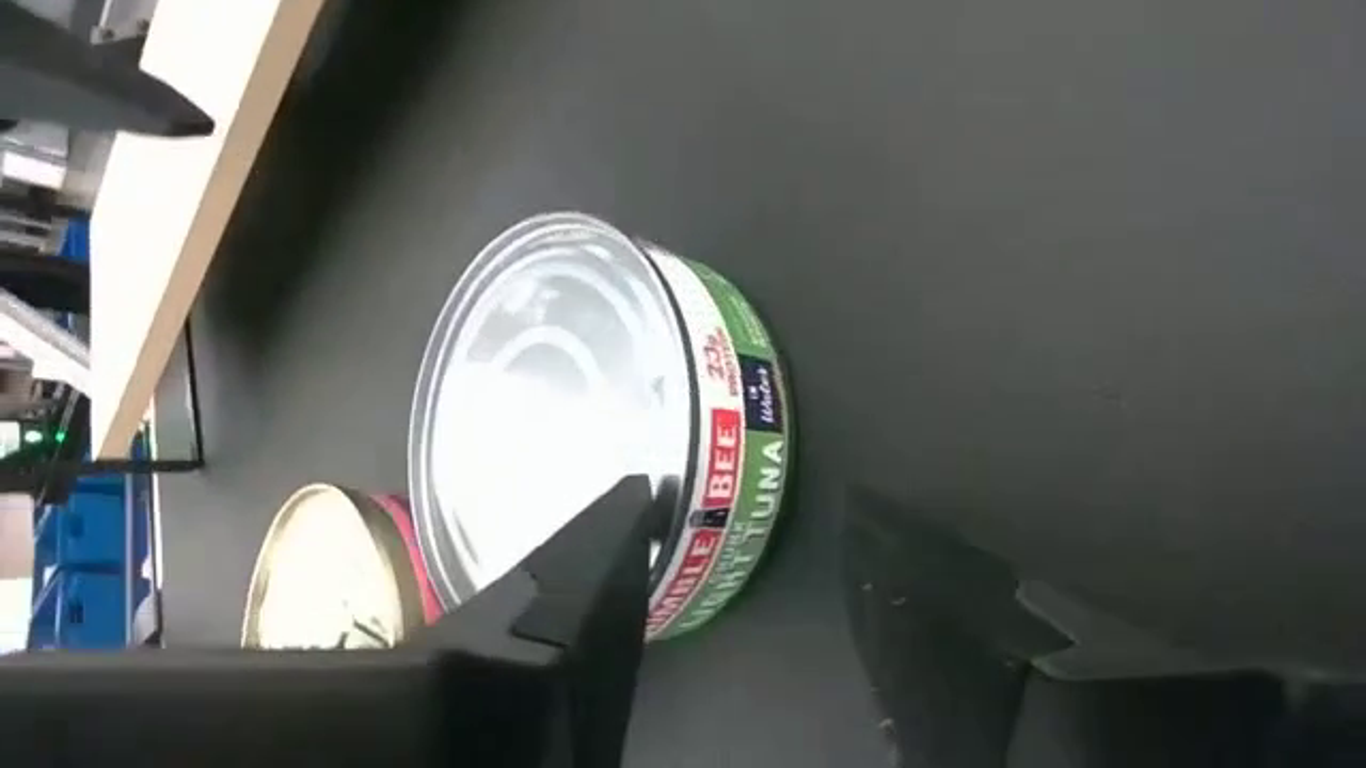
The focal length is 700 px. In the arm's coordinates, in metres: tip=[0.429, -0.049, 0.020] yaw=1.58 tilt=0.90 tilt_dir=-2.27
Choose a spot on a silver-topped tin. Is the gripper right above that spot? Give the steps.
Silver-topped tin: at (600, 376)
Where the gripper would land: (754, 506)
Error right in the image ≈ -0.021 m
Error up in the image ≈ 0.021 m
Image right, in the arm's axes = (cos(yaw), sin(yaw)) = (cos(1.58), sin(1.58)) = (-0.009, 1.000)
Image up, in the arm's axes = (-sin(yaw), cos(yaw)) = (-1.000, -0.009)
Move = error right × image right + error up × image up = -0.021 × (-0.009, 1.000) + 0.021 × (-1.000, -0.009) = (-0.021, -0.021) m
Goal = tip + move = (0.429, -0.049) + (-0.021, -0.021) = (0.408, -0.070) m
Length of the move = √((-0.021)² + (-0.021)²) = 0.030 m
Lined up (within 0.02 m)? 0.030 ≥ 0.02, so no
